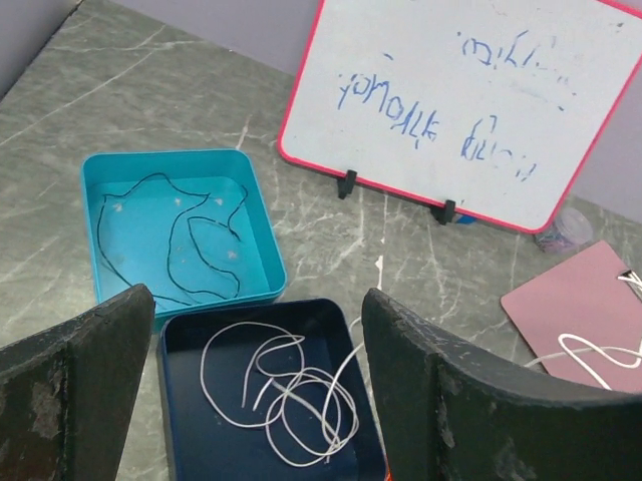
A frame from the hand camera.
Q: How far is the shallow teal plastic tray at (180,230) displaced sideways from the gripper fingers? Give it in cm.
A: Left: 10.4 cm
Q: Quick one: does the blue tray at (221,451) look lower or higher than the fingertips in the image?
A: Lower
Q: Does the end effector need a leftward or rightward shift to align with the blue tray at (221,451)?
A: Left
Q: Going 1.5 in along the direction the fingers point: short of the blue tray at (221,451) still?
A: No
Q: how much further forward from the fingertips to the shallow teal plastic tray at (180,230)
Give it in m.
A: 0.242 m
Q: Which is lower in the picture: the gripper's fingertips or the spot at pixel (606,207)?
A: The gripper's fingertips
